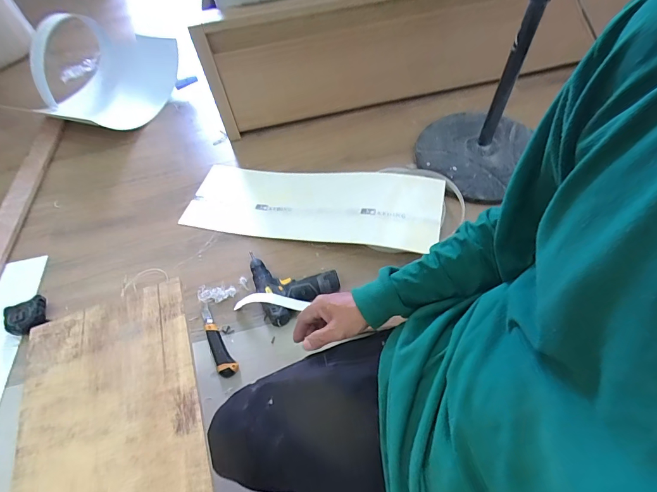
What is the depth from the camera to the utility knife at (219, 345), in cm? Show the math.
Edge pixels: (201, 308), (234, 374)
True size across the line of sight ≈ 16.9 cm
Size in the image = √((234 - 201)² + (374 - 308)²) = 74 px
Focal length ≈ 360 px
Distance = focal length · true size / size in the image = 360 · 16.9 / 74 = 82.2 cm
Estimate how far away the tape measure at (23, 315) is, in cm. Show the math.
Edge pixels: (4, 326), (46, 308)
True size across the line of sight ≈ 11.2 cm
Size in the image = √((46 - 4)² + (326 - 308)²) = 46 px
Distance = focal length · true size / size in the image = 360 · 11.2 / 46 = 87.7 cm
